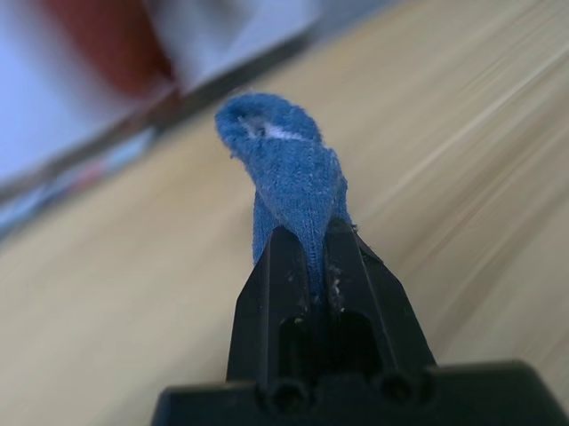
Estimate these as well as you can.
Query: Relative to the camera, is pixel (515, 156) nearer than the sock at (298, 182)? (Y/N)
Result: N
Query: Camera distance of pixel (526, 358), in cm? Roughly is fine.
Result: 13 cm
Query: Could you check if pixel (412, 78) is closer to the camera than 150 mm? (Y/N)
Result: N
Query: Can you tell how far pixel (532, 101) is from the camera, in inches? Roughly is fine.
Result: 8 in
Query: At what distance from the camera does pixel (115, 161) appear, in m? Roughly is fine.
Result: 0.19 m
